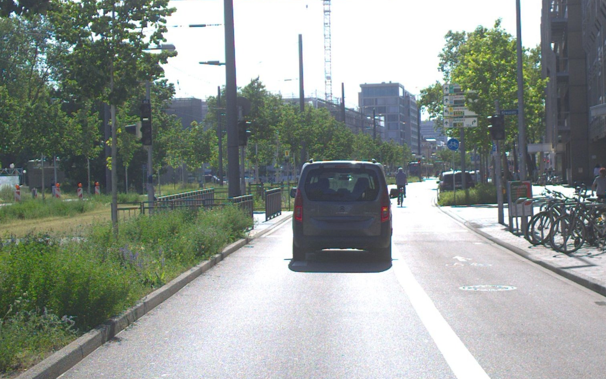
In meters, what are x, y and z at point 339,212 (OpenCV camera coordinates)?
(0.63, 0.39, 23.70)

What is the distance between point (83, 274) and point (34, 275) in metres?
0.46

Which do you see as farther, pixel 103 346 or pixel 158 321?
pixel 158 321

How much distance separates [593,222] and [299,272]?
6.24 m

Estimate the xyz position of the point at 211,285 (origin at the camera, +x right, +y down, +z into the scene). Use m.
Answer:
(-1.27, 1.32, 18.98)

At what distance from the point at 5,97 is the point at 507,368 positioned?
48204 millimetres

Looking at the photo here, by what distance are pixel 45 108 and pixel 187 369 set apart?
57.1 meters

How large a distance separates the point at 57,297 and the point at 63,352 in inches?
67.7

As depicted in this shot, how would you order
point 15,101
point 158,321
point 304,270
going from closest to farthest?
point 158,321, point 304,270, point 15,101

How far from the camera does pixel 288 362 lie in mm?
11298

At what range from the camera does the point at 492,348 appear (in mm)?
12317

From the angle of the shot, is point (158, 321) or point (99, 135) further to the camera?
point (99, 135)

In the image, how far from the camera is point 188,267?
68.1ft

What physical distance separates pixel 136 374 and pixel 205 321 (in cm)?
384

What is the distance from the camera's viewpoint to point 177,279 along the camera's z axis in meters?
18.0

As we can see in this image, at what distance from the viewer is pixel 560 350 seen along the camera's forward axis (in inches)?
482

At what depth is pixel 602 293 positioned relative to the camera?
17608 millimetres

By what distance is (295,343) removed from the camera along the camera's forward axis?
493 inches

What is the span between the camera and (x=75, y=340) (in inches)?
457

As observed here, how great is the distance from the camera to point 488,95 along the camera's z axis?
65.6m

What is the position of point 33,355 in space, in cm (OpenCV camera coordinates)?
(-216, 132, 1103)

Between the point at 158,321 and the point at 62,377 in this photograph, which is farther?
the point at 158,321

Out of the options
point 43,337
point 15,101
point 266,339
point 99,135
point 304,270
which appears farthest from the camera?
point 99,135
